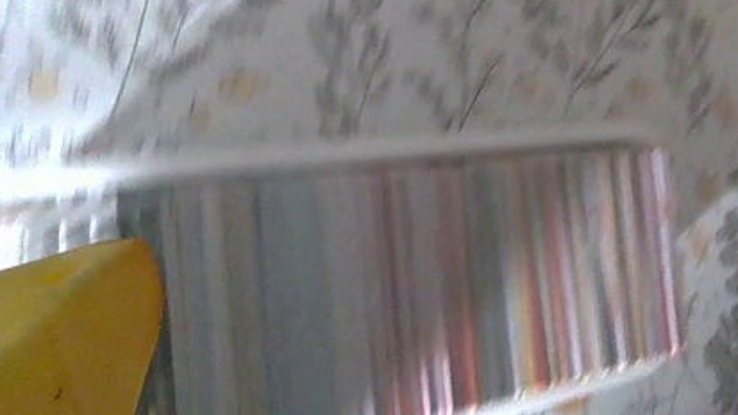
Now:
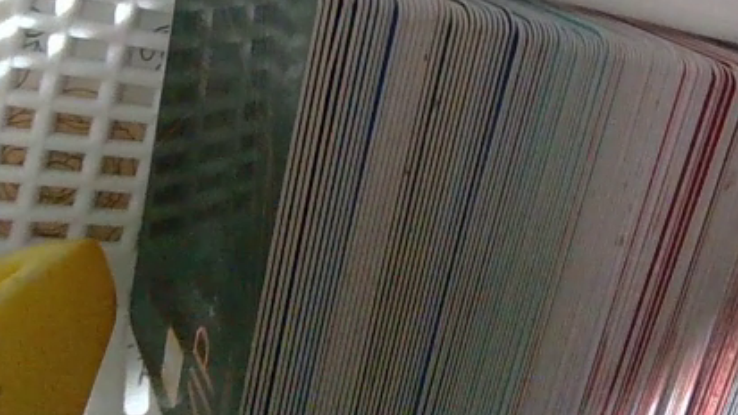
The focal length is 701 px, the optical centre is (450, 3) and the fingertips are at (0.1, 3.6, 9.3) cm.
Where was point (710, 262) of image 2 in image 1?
[421, 279]
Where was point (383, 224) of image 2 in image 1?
[222, 299]
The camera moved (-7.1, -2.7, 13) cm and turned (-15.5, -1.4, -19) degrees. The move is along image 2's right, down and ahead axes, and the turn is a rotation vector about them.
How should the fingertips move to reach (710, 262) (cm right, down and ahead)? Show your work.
In image 1: (421, 279)
Lens distortion: small
With the camera's turn undone = (421, 279) rotated by (15.5, 1.4, 19) degrees = (387, 60)
Parallax in x = 387 - 710 = -323 px
Pixels from centre = 387 - 450 = -63 px
Depth = (focal length × move right - pixels from centre × move ahead) / parallax = (701 × (-7.1) - (-63) × 13) / (-323) = (-4977.1 - (-819)) / (-323) = -4158.1 / (-323) = 12.9 cm
Right of the camera = (x - centre x) × depth / focal length = (710 - 450) × 12.9 / 701 = 4.8 cm
Down from the camera = (y - centre y) × depth / focal length = (262 - 3) × 12.9 / 701 = 4.8 cm
From the fingertips = (right, down, depth) - fingertips = (4.8, 4.8, 12.9) - (0.1, 3.6, 9.3) = (4.7, 1.2, 3.6) cm
Is that point where the fingertips would close? no
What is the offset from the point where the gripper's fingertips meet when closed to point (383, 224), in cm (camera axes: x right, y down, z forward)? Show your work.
In image 1: (222, 299)
Lens distortion: small
With the camera's turn undone = (222, 299) rotated by (15.5, 1.4, 19) degrees = (205, 16)
Parallax in y = 16 - 224 = -208 px
Pixels from centre = 16 - 3 = 13 px
Depth = (focal length × move down - pixels from centre × move ahead) / parallax = (701 × (-2.7) - 13 × 13) / (-208) = (-1892.7 - 169) / (-208) = -2061.7 / (-208) = 9.9 cm
Right of the camera = (x - centre x) × depth / focal length = (383 - 450) × 9.9 / 701 = -0.9 cm
Down from the camera = (y - centre y) × depth / focal length = (224 - 3) × 9.9 / 701 = 3.1 cm
From the fingertips = (right, down, depth) - fingertips = (-0.9, 3.1, 9.9) - (0.1, 3.6, 9.3) = (-1.0, -0.5, 0.6) cm
Is that point where the fingertips would close? maybe
